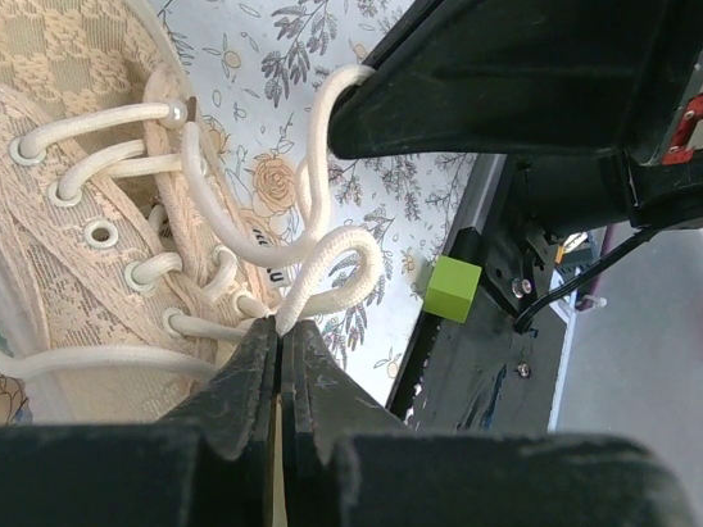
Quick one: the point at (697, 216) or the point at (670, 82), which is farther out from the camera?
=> The point at (697, 216).
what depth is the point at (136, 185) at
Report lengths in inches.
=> 6.4in.
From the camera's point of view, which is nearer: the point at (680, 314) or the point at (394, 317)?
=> The point at (394, 317).
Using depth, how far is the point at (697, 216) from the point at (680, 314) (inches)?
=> 12.6in.
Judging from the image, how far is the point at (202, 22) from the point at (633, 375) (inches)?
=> 17.3in.
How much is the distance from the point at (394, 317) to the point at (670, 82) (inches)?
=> 7.5in.
